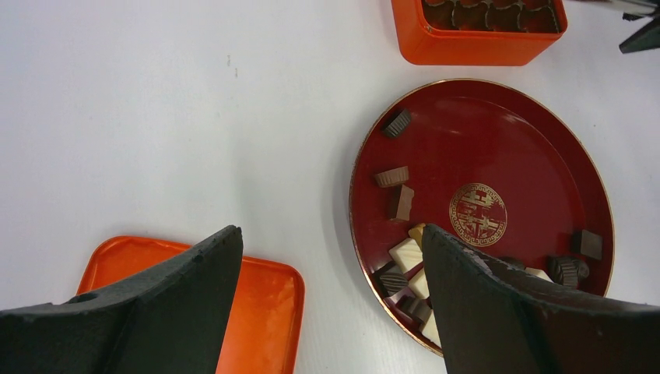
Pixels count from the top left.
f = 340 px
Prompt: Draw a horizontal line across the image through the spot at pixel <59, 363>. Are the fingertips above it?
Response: yes

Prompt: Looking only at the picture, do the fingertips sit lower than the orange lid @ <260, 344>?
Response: no

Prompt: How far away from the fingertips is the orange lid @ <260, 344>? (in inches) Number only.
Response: 7.9

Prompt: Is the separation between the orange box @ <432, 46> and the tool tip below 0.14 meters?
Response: no

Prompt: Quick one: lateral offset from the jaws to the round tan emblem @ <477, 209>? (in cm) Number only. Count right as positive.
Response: +15.8

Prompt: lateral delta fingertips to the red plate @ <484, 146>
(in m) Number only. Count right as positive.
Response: +0.176

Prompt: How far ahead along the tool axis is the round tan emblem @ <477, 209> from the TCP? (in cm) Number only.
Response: 13.3

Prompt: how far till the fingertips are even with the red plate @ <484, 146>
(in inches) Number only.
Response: 8.0

